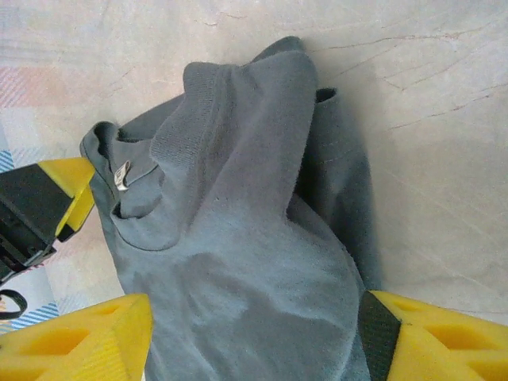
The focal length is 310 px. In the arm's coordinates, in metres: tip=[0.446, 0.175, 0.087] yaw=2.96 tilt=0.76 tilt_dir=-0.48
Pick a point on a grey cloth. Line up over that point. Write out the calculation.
Grey cloth: at (251, 282)
Spot straight below the gripper: (329, 259)
Gap right in the image ≈ -0.042 m
Gap up in the image ≈ -0.026 m
Image right, in the arm's axes = (cos(yaw), sin(yaw)) = (cos(2.96), sin(2.96)) = (-0.984, 0.181)
Image up, in the arm's axes = (-sin(yaw), cos(yaw)) = (-0.181, -0.984)
Move = gap right · image right + gap up · image up = -0.042 · (-0.984, 0.181) + (-0.026) · (-0.181, -0.984) = (0.046, 0.018) m
New position = tip + move = (0.446, 0.175) + (0.046, 0.018) = (0.492, 0.193) m
Length of the move = √(0.046² + 0.018²) = 0.049 m
Lined up before the move (within 0.02 m)? 0.049 ≥ 0.02, so no
